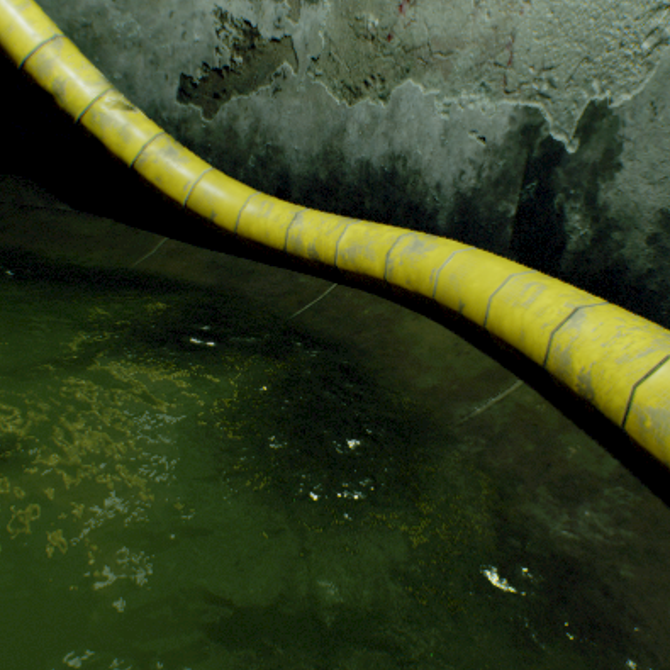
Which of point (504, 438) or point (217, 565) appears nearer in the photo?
point (217, 565)

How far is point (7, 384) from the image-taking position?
2807mm

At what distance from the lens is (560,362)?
215 centimetres

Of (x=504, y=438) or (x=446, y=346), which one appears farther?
(x=446, y=346)

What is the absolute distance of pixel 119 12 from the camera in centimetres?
428

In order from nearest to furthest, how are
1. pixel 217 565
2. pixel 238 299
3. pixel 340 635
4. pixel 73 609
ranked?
pixel 340 635 → pixel 73 609 → pixel 217 565 → pixel 238 299

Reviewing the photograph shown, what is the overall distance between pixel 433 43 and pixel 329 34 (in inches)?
35.1

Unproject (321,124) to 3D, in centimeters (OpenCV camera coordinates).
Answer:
(-10, -161, 401)

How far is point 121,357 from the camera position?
10.7 feet

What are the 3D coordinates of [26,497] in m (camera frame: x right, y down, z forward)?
(-1.13, 0.59, 2.06)

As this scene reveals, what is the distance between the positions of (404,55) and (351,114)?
1.84 ft

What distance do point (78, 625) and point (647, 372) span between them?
6.18 feet

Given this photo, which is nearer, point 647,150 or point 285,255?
point 647,150

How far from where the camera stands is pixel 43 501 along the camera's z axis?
6.73 feet

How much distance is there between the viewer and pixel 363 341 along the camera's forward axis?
10.6ft

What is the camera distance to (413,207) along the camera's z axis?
143 inches

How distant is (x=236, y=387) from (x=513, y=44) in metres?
2.37

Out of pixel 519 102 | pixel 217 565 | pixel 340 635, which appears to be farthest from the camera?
pixel 519 102

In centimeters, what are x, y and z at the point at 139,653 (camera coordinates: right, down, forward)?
(-53, 85, 155)

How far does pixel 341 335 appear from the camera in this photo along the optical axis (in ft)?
10.9

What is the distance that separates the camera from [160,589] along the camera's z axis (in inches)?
68.9

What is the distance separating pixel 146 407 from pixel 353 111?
2.49 meters

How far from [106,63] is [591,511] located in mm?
4773
